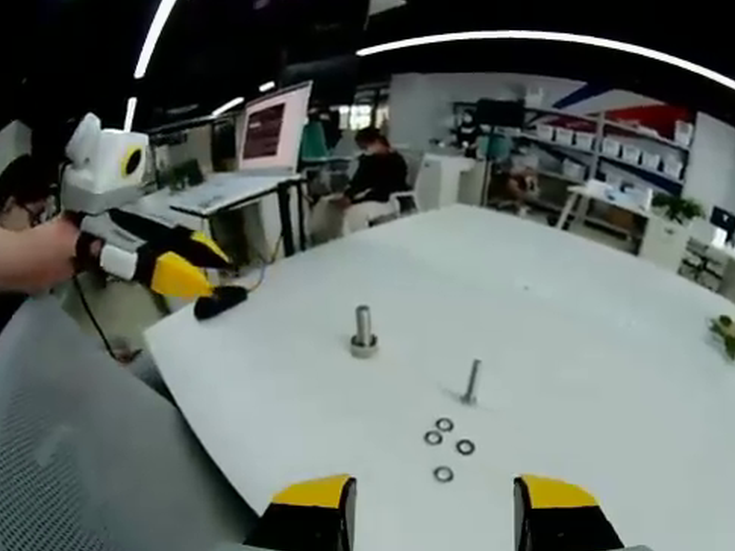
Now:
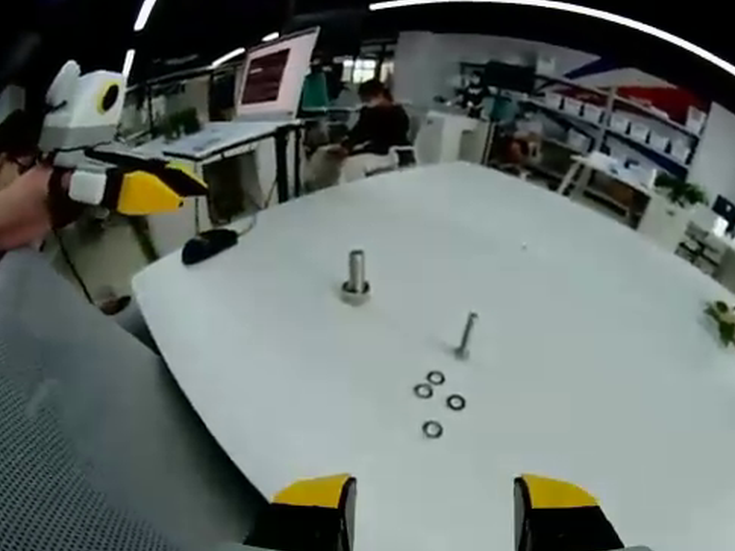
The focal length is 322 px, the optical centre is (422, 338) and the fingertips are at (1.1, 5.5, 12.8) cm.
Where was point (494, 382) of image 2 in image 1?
[503, 424]
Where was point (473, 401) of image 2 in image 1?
[482, 445]
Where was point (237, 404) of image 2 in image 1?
[253, 454]
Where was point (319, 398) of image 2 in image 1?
[332, 448]
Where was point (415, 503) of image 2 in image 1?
[427, 542]
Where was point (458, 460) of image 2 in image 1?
[467, 501]
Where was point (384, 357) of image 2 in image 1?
[393, 408]
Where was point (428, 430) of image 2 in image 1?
[439, 475]
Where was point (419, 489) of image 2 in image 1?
[430, 530]
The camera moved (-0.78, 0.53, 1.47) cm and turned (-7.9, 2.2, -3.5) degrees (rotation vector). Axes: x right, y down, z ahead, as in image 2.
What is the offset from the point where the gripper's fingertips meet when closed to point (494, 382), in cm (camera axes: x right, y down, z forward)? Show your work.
Same point in image 1: (503, 424)
Lens distortion: small
Without the rotation = (503, 424) rotated by (7.9, -2.2, 3.5) degrees = (484, 382)
Disparity in x = 484 - 494 = -10 px
Pixels from centre = 484 - 422 = 62 px
Depth = (focal length · move right - pixels from centre · move ahead) / disparity = (322 · (-0.78) - 62 · 1.47) / (-10) = (-251.16 - 91.14) / (-10) = -342.3 / (-10) = 34.2 cm
Right of the camera ≈ 7.9 cm
Down from the camera ≈ 4.8 cm
Offset = (right, down, depth) - fingertips = (7.9, 4.8, 34.2) - (1.1, 5.5, 12.8) = (6.8, -0.7, 21.4) cm
Would the fingertips close on that exact spot? no
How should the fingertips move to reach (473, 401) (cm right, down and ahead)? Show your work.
Same point in image 1: (482, 445)
Lens distortion: too large to triangulate
Depth ≈ 31.2 cm
Right of the camera ≈ 5.1 cm
Down from the camera ≈ 6.3 cm
Offset = (right, down, depth) - fingertips = (5.1, 6.3, 31.2) - (1.1, 5.5, 12.8) = (4.0, 0.8, 18.4) cm
Would the fingertips close on that exact spot? no
